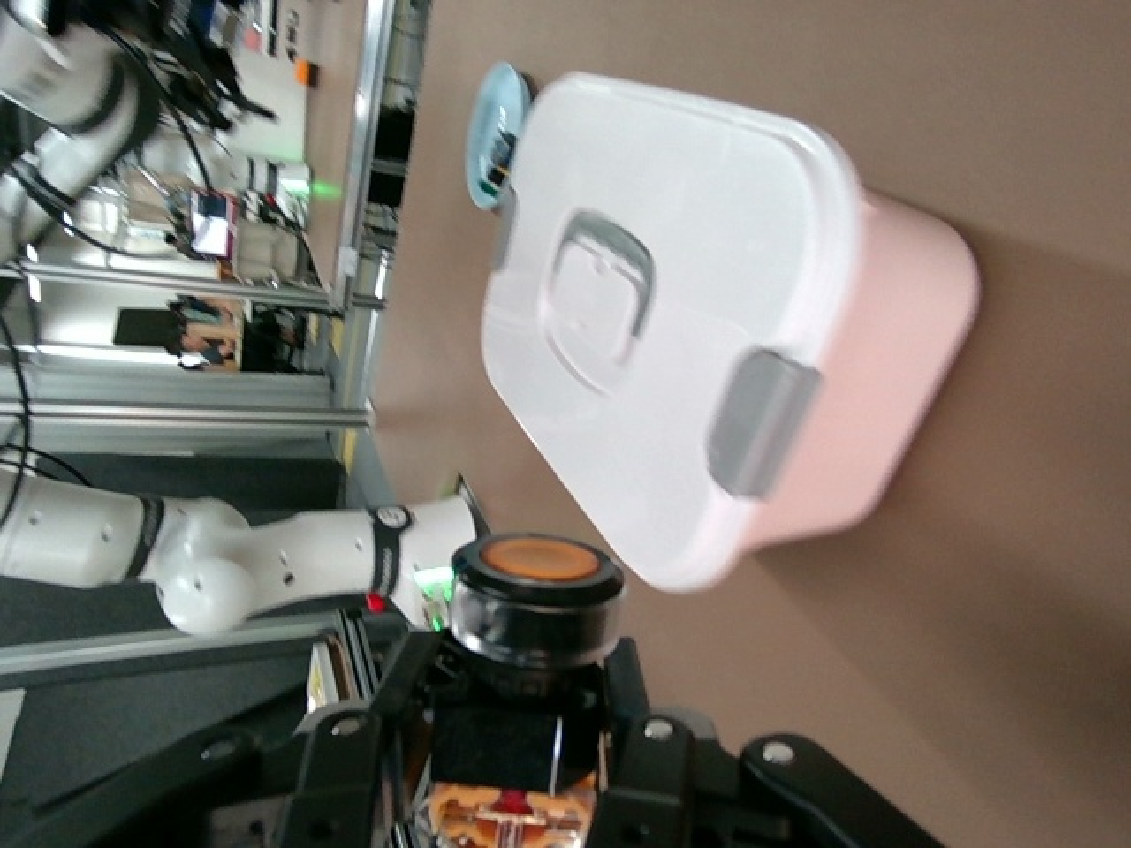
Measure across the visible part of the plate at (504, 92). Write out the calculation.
Real size: about 18.5 cm
Opposite edges: (472, 200), (513, 68)
Apparent size = sqrt((513 - 472)^2 + (200 - 68)^2) = 138 px
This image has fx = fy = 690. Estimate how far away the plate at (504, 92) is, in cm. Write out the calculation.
Depth = focal length * real size / apparent size = 690 * 18.5 / 138 = 92.5 cm
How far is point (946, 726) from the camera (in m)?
0.370
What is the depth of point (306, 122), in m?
2.677
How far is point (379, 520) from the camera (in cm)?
94.8
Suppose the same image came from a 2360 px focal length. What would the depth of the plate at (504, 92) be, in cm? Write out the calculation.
Depth = focal length * real size / apparent size = 2360 * 18.5 / 138 = 316.4 cm
